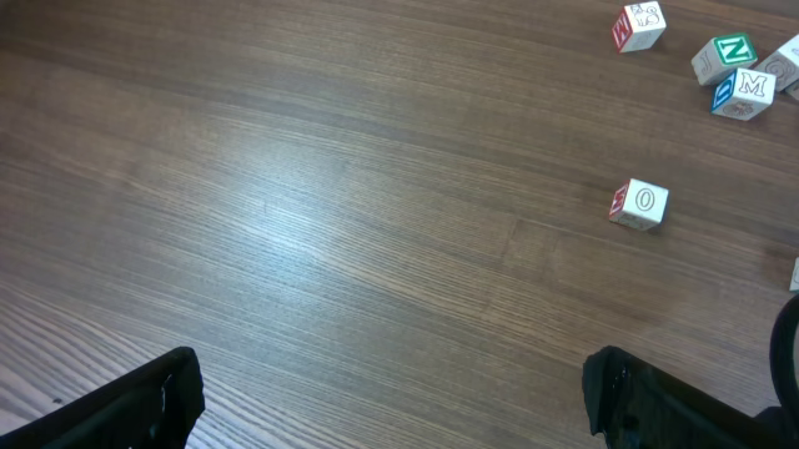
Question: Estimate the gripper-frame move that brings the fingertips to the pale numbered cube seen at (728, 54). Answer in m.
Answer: Right by 0.290 m, then up by 0.053 m, then forward by 0.314 m.

